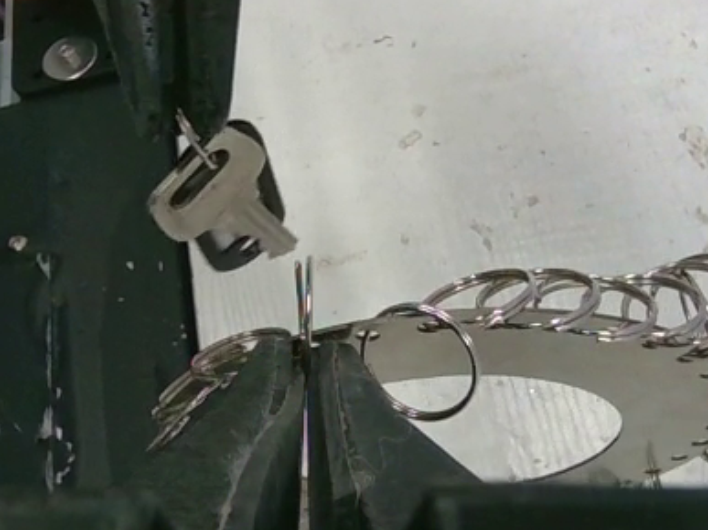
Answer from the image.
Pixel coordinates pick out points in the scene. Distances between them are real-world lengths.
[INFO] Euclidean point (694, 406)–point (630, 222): 173 millimetres
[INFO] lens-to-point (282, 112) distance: 384 millimetres
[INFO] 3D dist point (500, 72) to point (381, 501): 329 millimetres
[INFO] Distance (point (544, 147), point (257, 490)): 302 millimetres
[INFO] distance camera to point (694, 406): 172 millimetres
